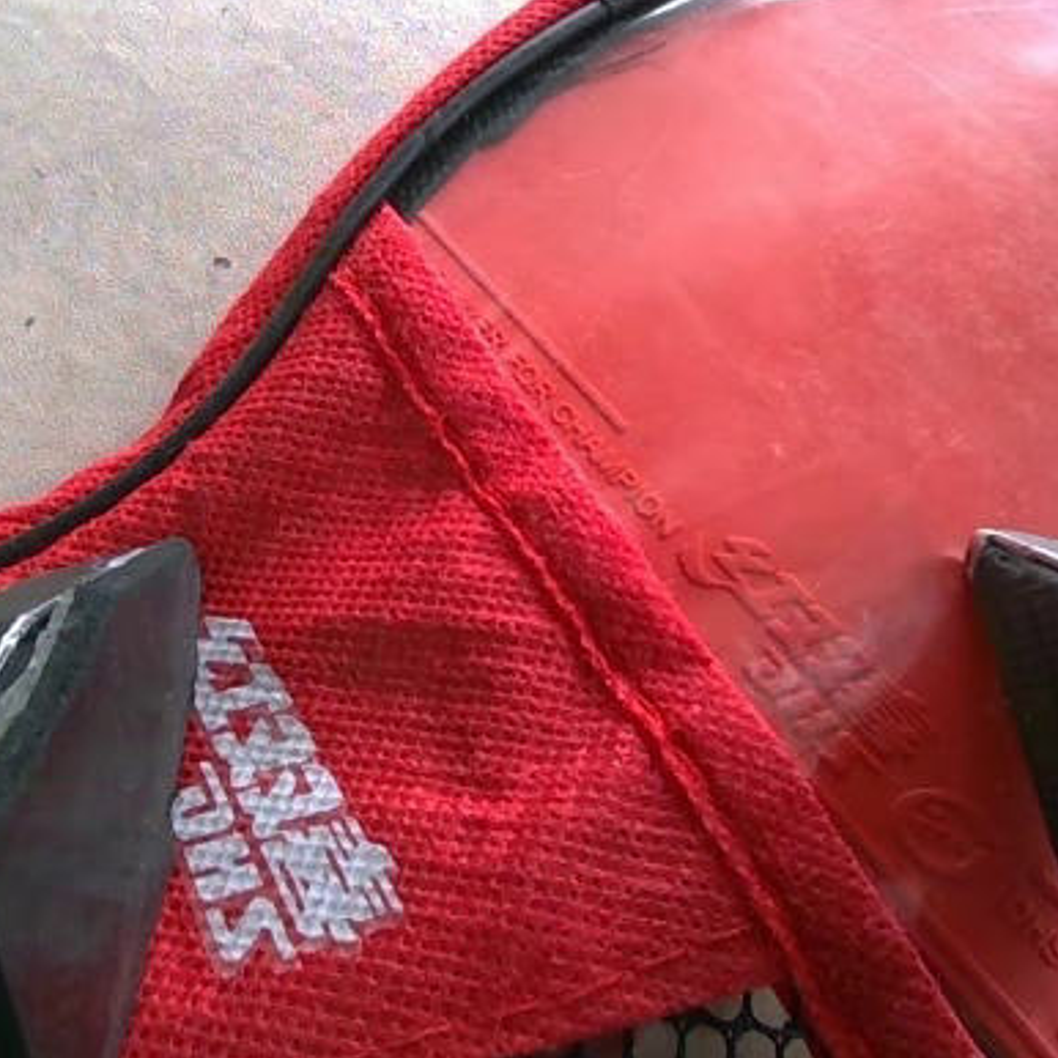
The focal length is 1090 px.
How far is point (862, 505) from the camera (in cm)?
10.4
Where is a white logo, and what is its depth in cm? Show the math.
Location: (264, 818)
Edge pixels: (218, 621), (312, 947)
Size in the image = √((312 − 218)² + (947 − 621)²) = 339 px
Physical size ≈ 2.9 cm
Distance from the camera = focal length × physical size / size in the image = 1090 × 2.9 / 339 = 9.3 cm
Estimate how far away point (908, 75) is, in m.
0.126
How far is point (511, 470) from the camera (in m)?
0.103
